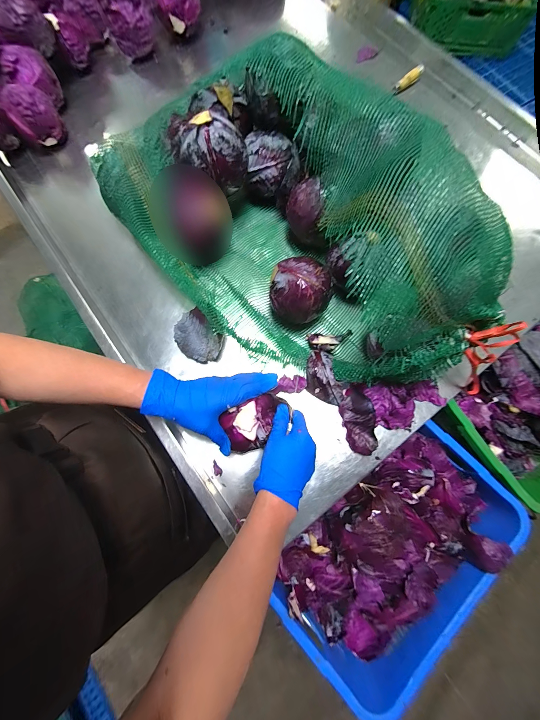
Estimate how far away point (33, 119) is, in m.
0.53
